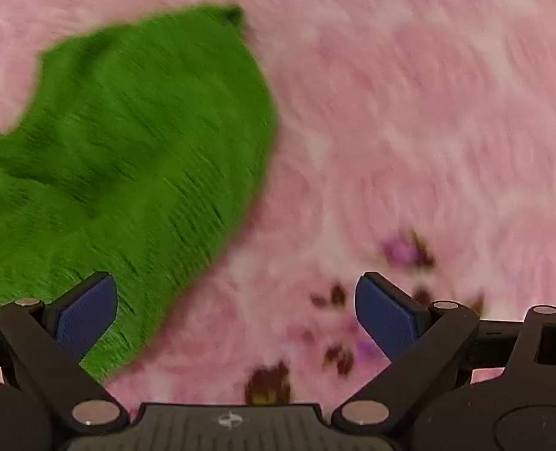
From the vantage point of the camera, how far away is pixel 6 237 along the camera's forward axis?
0.351 meters

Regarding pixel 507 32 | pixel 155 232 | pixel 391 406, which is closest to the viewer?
pixel 391 406

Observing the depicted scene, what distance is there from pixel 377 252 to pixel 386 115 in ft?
0.413

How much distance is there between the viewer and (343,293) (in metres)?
0.359

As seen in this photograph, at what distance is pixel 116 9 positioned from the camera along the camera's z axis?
481 millimetres

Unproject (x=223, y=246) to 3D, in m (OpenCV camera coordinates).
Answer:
(-0.046, 0.018, 0.385)

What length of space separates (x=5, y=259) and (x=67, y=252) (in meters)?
0.067

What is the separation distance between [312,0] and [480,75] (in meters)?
0.193

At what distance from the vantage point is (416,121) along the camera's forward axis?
388 millimetres

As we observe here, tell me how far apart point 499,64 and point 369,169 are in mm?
176

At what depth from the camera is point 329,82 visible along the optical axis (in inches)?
16.25

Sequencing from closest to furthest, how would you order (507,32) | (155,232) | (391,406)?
(391,406) → (155,232) → (507,32)

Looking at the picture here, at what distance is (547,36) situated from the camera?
385mm

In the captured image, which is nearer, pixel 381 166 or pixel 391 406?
pixel 391 406

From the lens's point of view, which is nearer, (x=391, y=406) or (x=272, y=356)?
(x=391, y=406)

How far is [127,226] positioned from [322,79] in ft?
0.739

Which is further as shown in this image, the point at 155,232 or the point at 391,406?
the point at 155,232

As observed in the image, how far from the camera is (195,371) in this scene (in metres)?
0.360

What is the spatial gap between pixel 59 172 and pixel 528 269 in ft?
1.413

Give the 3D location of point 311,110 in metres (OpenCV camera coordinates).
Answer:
(0.032, -0.105, 0.408)

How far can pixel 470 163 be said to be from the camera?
1.213ft

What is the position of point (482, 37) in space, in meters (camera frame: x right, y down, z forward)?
(0.211, -0.183, 0.398)

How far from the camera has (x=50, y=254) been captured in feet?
1.067
